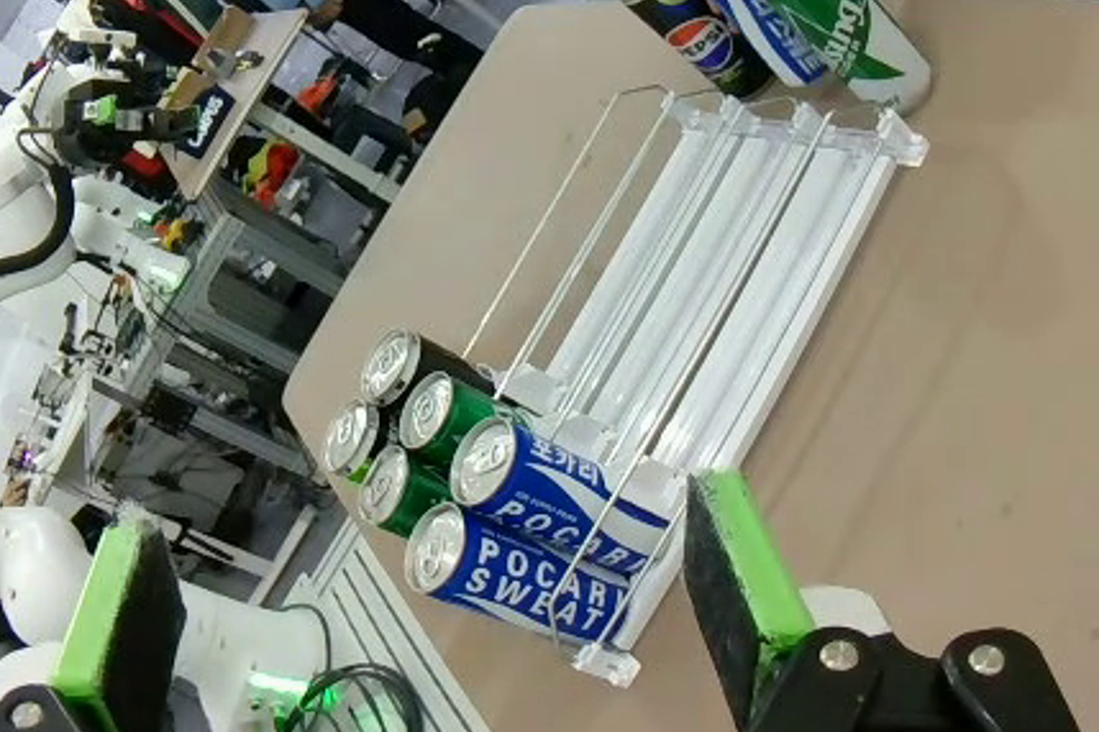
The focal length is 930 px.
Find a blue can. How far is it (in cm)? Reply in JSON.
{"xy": [531, 485], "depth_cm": 48.4}
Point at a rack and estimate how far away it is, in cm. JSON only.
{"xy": [667, 369], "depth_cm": 62.2}
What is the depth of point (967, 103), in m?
0.53
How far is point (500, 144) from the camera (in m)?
1.00
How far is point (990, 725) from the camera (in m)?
0.08
